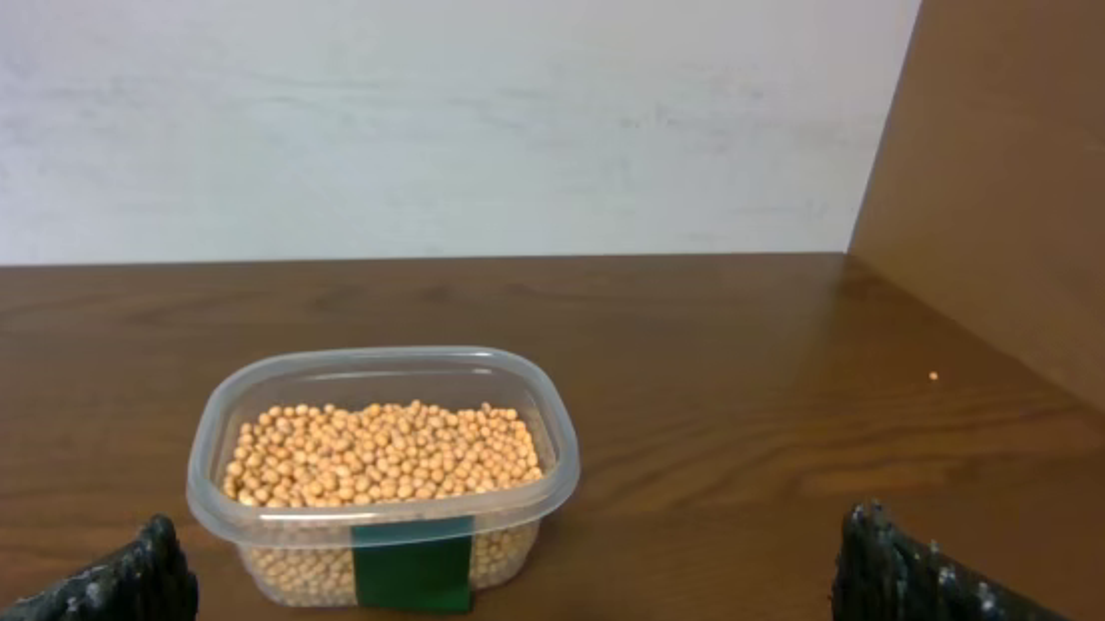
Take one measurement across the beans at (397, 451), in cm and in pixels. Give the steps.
Physical span ~ 13.1 cm
Endpoints: (229, 458), (537, 447)
Span in the image = sqrt((537 - 229)**2 + (458 - 447)**2) = 308 px
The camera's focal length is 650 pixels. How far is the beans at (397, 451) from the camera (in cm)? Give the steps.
Distance from the camera = focal length * physical span / span in the image = 650 * 13.1 / 308 = 27.6 cm
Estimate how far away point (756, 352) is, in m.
0.492
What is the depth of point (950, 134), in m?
0.566
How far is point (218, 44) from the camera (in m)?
0.494
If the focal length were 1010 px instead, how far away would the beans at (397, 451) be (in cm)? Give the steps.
Distance from the camera = focal length * physical span / span in the image = 1010 * 13.1 / 308 = 43.0 cm
